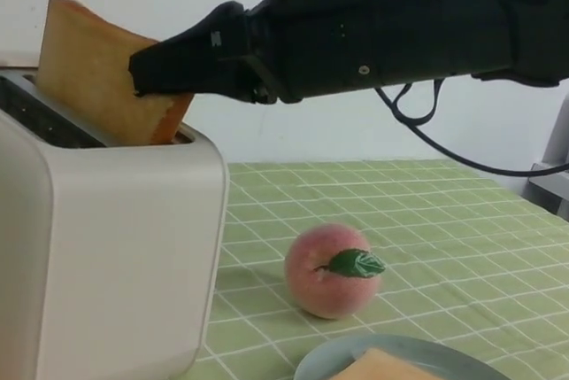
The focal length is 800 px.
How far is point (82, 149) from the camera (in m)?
0.416
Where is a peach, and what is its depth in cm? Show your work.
Position in the image: (333, 267)
Edges: (305, 231), (358, 310)
Size in the image = √((358 − 305)² + (310 − 231)²) = 95 px
Actual size ≈ 7.6 cm
Distance from the camera = focal length × actual size / size in the image = 800 × 7.6 / 95 = 64.0 cm
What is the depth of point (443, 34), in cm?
39.2
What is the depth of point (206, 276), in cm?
48.1
